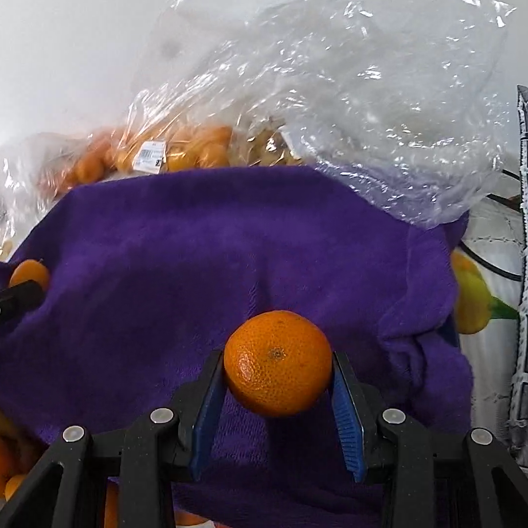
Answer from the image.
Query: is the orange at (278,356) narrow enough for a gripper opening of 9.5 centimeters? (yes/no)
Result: Yes
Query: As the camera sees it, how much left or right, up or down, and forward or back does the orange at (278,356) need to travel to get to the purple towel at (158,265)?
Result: Left 8.4 centimeters, then up 3.7 centimeters, then forward 10.2 centimeters
